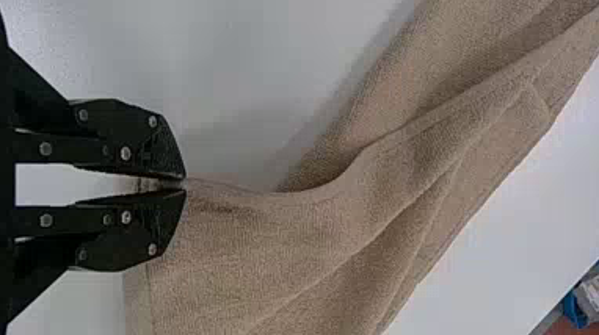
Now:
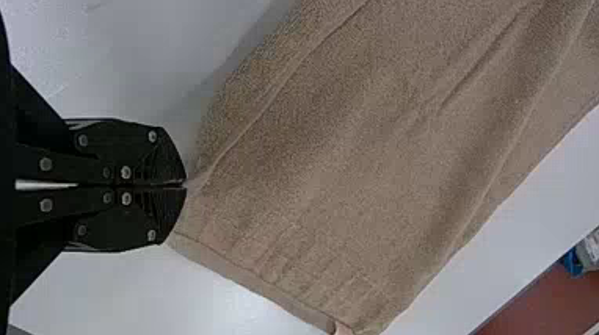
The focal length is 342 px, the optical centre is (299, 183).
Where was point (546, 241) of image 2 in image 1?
[496, 328]
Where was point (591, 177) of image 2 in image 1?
[536, 250]
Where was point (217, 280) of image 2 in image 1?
out of view
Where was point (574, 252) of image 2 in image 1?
[575, 301]
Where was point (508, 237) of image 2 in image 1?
[446, 327]
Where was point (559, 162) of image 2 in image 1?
[492, 236]
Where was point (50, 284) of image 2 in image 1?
out of view
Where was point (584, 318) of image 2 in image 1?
out of view
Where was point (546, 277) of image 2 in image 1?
[550, 330]
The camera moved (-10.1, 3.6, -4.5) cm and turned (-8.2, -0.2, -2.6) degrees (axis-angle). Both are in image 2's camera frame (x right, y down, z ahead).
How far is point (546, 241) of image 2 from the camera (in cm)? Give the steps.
In image 1: (496, 328)
Lens distortion: small
Without the rotation = (496, 328) rotated by (8.2, 0.2, 2.6) degrees = (482, 282)
Disparity in x = 482 - 546 = -64 px
Pixels from centre = 482 - 299 = 183 px
Depth = (focal length · move right - pixels from centre · move ahead) / disparity = (342 · (-10.1) - 183 · (-4.5)) / (-64) = (-3454.2 - (-823.5)) / (-64) = -2630.7 / (-64) = 41.1 cm
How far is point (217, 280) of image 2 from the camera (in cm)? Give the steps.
In image 1: out of view, so can't triangulate
Depth by eye ≈ 28.9 cm
